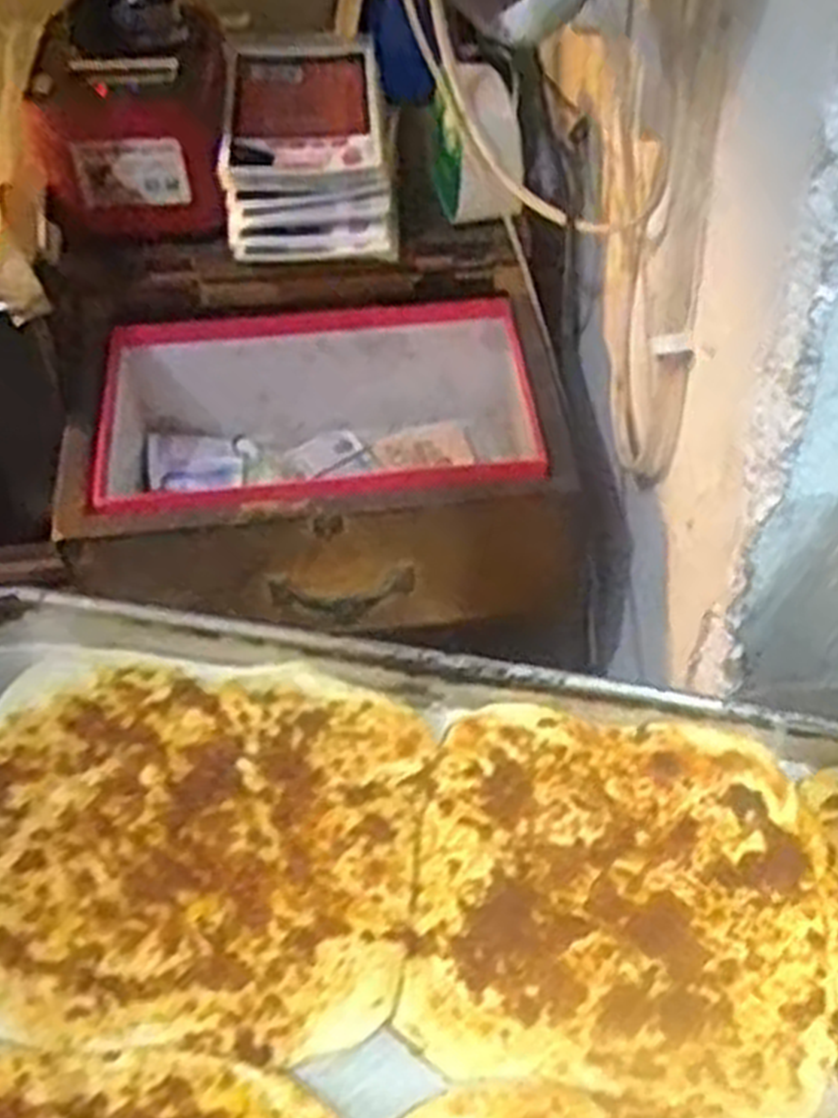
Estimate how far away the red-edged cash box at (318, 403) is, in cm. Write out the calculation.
Endpoints: (95, 427), (533, 392)
Physical size: about 32.0 cm
Apparent size = sqrt((533 - 95)^2 + (427 - 392)^2) = 439 px
Focal length: about 1160 px
Distance = focal length * physical size / apparent size = 1160 * 32.0 / 439 = 84.6 cm
